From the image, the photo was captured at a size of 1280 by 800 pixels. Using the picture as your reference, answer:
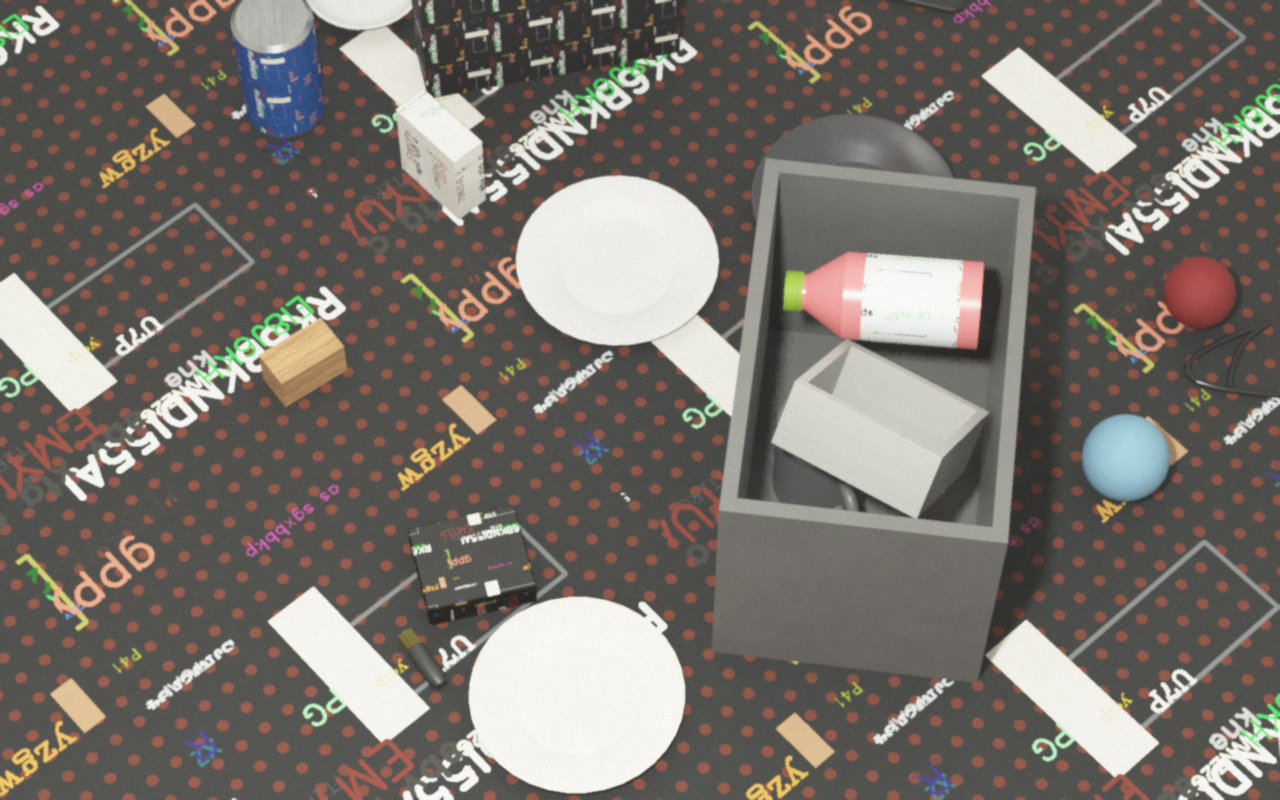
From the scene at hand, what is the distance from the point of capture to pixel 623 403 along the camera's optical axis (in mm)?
2477

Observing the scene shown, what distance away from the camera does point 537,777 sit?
7.536 feet

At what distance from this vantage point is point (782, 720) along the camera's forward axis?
7.665 feet

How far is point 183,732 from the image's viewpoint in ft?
7.644

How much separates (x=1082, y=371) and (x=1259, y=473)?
16.0cm

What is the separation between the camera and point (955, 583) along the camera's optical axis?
2.223 metres

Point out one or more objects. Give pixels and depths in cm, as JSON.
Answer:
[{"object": "block", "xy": [303, 362], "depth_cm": 245.4}, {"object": "box", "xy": [472, 565], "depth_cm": 237.0}]

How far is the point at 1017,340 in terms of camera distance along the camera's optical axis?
2.248m

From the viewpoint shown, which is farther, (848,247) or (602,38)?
(602,38)

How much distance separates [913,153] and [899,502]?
0.446 m

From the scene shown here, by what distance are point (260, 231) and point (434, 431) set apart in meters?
0.239

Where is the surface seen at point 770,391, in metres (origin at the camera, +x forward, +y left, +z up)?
(2.479, -0.103, 0.007)

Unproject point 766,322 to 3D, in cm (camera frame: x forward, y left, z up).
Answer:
(244.1, -9.8, 6.0)

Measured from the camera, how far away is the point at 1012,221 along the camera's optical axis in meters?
2.338

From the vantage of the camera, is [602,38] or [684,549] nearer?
[684,549]

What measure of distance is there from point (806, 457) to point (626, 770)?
26.7 cm

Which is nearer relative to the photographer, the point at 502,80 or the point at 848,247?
the point at 848,247

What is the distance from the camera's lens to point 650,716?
2327mm
